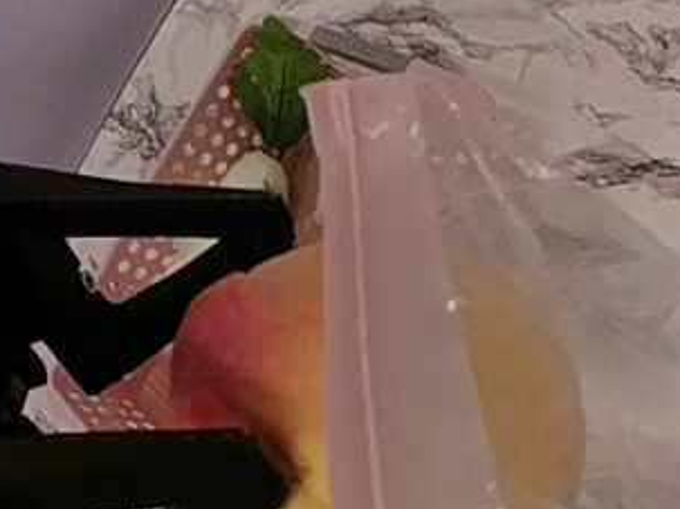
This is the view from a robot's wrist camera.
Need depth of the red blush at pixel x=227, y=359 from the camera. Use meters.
Around 0.125 m.

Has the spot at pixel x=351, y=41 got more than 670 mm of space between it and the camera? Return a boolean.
false

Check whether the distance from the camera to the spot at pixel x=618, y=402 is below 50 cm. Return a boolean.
true

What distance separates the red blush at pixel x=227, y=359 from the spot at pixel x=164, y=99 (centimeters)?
57.0 cm or so.

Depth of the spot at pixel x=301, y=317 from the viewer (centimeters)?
Its depth is about 12.2 cm.

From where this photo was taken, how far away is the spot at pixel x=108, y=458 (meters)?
It's about 0.106 m away.

